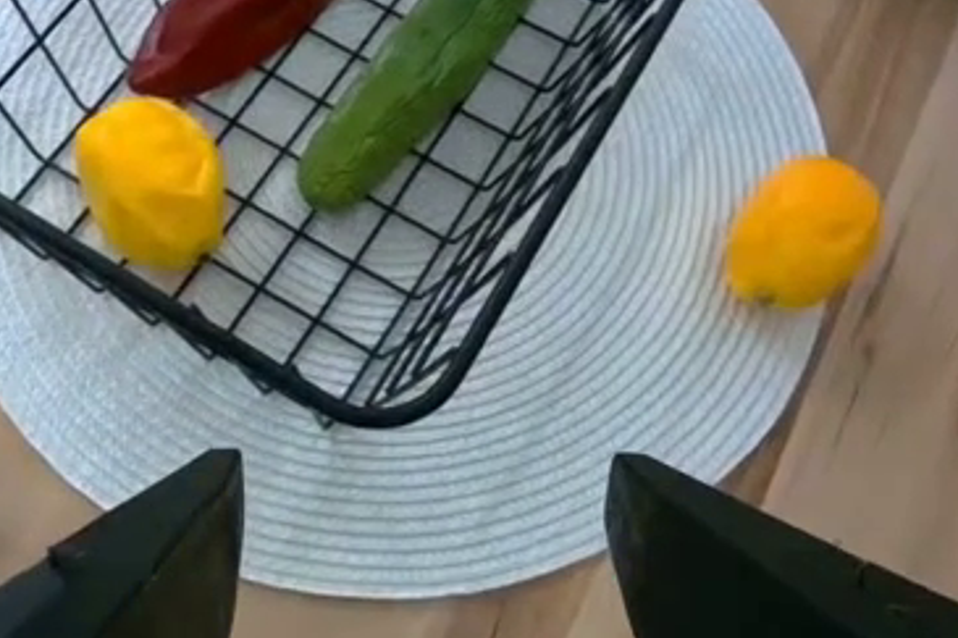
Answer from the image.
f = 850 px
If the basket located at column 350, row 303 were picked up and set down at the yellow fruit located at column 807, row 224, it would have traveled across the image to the right.
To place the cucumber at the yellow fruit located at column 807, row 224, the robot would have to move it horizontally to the right in the image.
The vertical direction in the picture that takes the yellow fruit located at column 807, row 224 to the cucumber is up.
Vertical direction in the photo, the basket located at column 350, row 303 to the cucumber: up.
